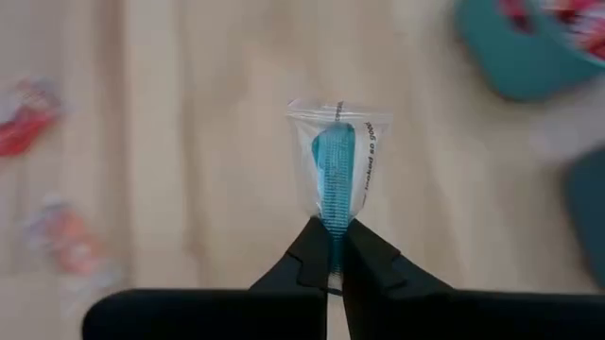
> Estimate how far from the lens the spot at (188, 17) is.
26.0 cm.
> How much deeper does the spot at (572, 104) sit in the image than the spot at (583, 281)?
4.3 cm.
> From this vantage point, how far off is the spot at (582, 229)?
24.5 cm.
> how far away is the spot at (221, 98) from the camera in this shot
24.5 cm.
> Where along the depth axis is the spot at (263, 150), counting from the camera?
23.8 cm.
